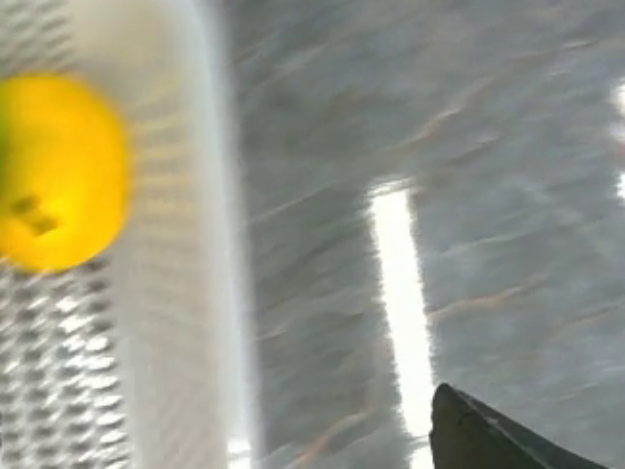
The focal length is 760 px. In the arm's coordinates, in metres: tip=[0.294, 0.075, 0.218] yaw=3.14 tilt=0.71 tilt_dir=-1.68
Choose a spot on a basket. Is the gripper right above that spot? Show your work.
Basket: pixel (118, 368)
Spot straight below the gripper: (184, 304)
Offset right in the image ≈ -0.029 m
Offset up in the image ≈ -0.042 m
Image right, in the arm's axes = (cos(yaw), sin(yaw)) = (cos(3.14), sin(3.14)) = (-1.000, 0.002)
Image up, in the arm's axes = (-sin(yaw), cos(yaw)) = (-0.002, -1.000)
Move = offset right × image right + offset up × image up = -0.029 × (-1.000, 0.002) + (-0.042) × (-0.002, -1.000) = (0.029, 0.042) m
Goal = tip + move = (0.294, 0.075) + (0.029, 0.042) = (0.323, 0.117) m
Distance to move = √(0.029² + 0.042²) = 0.051 m
Lined up (within 0.02 m)? 0.051 ≥ 0.02, so no
